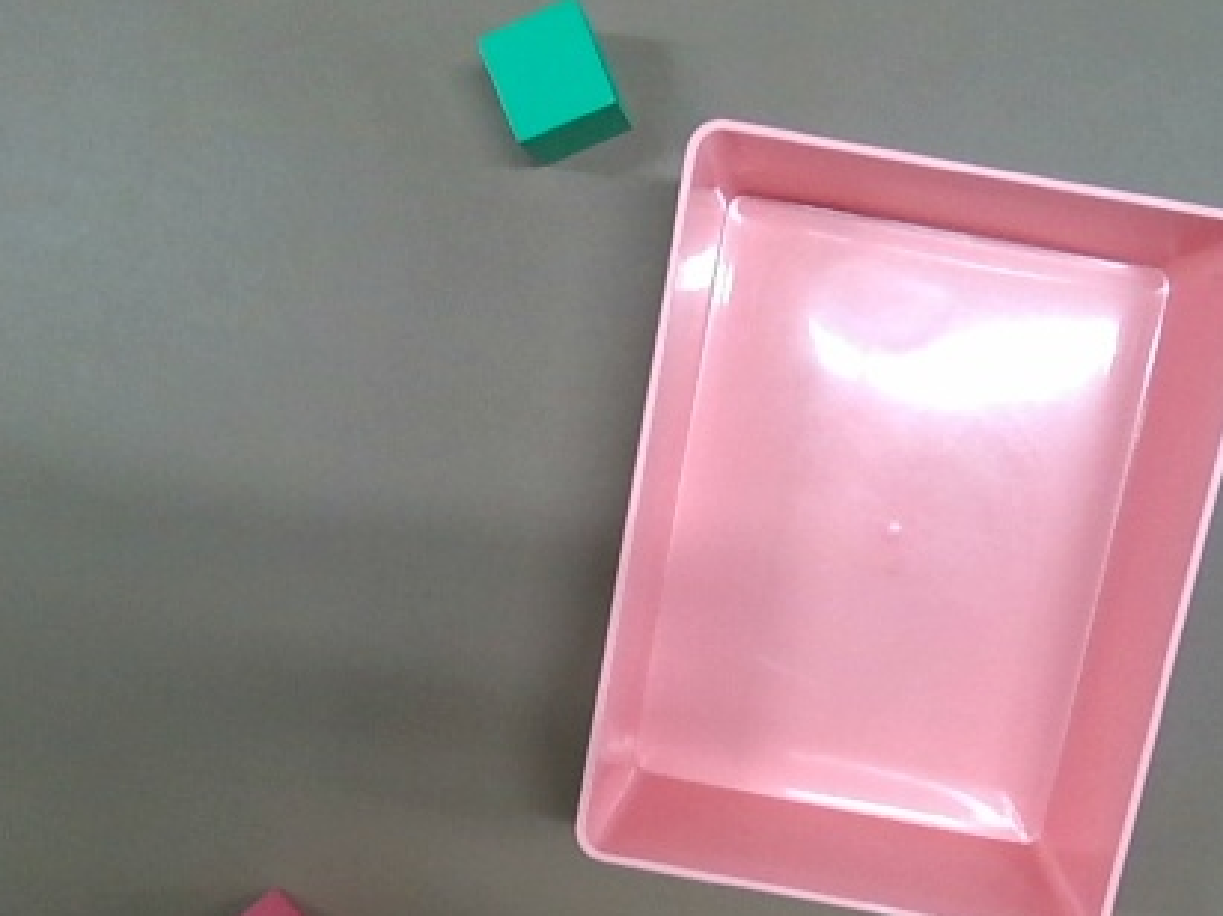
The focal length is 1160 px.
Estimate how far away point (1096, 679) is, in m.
0.57
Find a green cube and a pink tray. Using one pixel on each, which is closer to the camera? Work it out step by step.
Green cube: at (543, 57), depth ≈ 50.7 cm
Pink tray: at (947, 394), depth ≈ 56.9 cm
Compare the depths: 50.7 < 56.9
Answer: green cube
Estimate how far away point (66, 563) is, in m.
0.61
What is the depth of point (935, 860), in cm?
57.4
